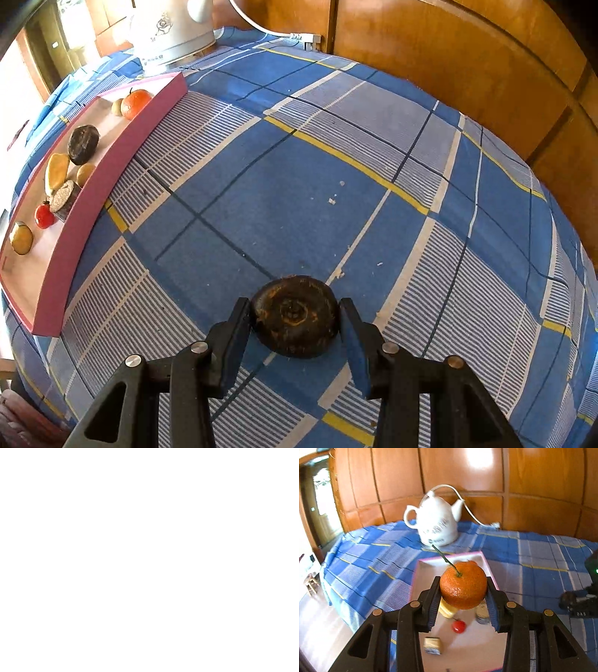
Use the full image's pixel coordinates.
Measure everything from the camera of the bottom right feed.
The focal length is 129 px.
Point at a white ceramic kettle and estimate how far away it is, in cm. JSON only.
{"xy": [437, 523], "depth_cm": 41.0}
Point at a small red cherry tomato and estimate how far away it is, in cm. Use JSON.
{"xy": [459, 626], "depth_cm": 19.3}
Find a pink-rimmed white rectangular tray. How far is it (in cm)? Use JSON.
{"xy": [426, 567], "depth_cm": 36.1}
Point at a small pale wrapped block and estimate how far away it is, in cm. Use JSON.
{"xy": [432, 645], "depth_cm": 15.5}
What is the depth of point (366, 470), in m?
0.575
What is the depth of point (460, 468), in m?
0.473
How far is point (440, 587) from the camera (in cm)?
9.9
